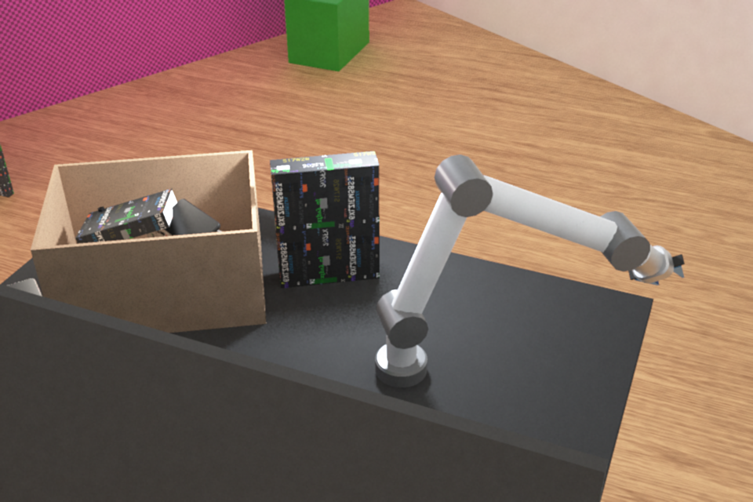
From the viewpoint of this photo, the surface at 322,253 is 1.86 meters away.
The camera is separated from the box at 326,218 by 1.81 meters.
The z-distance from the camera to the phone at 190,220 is 1.77 meters.
